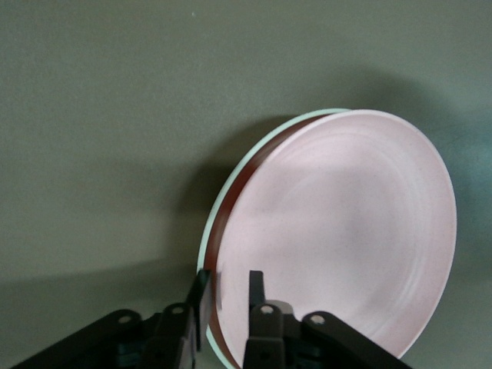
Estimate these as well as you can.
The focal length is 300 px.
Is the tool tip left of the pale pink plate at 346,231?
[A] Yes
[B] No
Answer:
[A]
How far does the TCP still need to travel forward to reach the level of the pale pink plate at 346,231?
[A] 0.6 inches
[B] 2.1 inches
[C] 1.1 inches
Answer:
[B]
